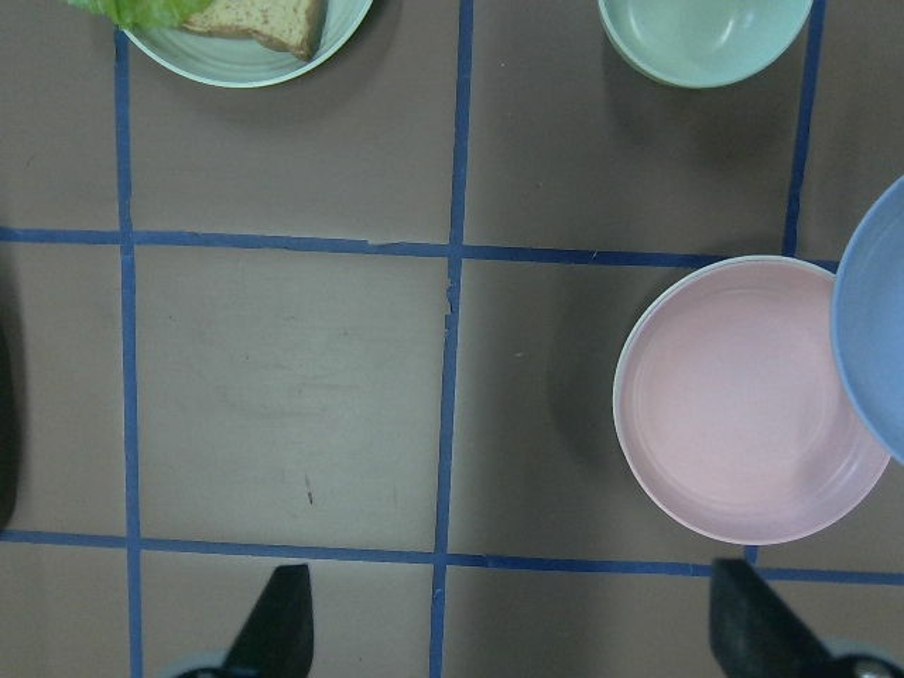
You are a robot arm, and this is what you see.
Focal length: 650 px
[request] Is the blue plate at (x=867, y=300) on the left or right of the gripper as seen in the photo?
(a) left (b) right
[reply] b
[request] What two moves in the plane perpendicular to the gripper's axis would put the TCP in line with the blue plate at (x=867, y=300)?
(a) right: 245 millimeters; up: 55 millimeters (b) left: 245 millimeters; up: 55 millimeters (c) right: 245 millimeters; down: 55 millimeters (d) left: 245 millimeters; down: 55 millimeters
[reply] a
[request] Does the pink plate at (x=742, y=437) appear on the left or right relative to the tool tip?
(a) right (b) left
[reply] a
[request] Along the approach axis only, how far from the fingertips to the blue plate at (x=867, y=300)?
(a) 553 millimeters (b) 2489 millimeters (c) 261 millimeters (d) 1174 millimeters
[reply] c
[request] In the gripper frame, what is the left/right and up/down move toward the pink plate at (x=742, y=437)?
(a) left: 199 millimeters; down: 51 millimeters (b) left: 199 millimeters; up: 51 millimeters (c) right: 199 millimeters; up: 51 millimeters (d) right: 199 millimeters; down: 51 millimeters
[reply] d
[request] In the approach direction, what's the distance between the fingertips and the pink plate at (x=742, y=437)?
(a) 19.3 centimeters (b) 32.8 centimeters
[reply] b
